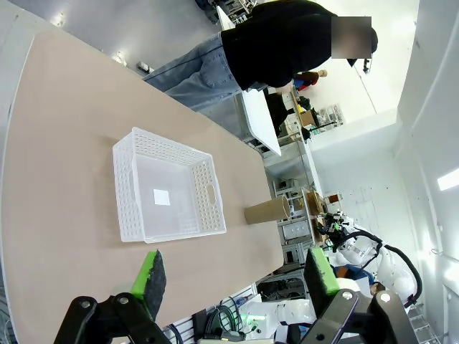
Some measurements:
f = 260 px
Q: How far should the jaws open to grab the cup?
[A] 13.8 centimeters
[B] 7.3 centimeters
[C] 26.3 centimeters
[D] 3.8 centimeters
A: B
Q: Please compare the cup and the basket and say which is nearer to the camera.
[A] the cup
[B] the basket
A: B
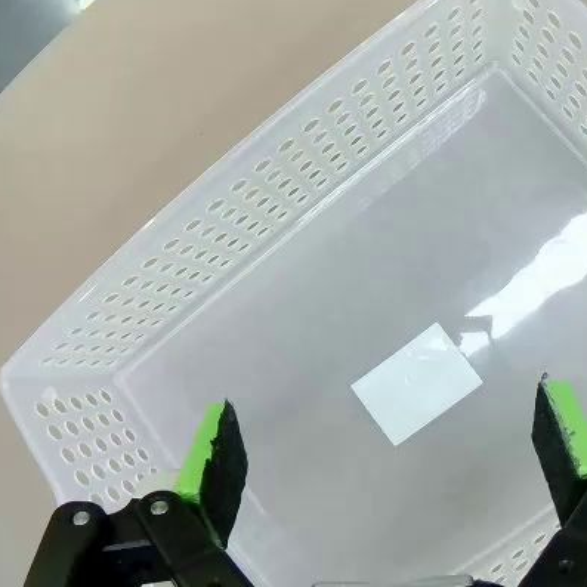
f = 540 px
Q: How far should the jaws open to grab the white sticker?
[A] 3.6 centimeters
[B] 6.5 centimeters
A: A
